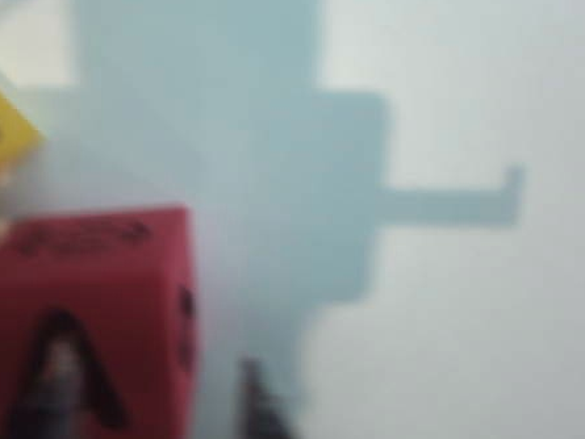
Q1. Tell me which way, left or right, the TCP should go for the pink-red block at (76, 313).
A1. left

Q2. How far should the end effector advance along its axis to be level with the pink-red block at (76, 313)? Answer in centimetres. Digits only.
A2. 2.7

